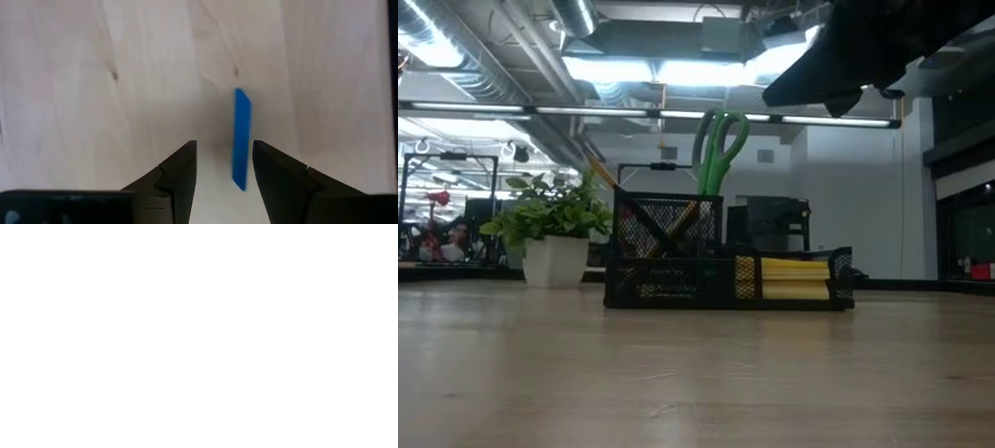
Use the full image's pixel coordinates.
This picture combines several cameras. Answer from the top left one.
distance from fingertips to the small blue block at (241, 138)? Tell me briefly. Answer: The small blue block at (241, 138) is located 14 mm from the end effector's fingertips.
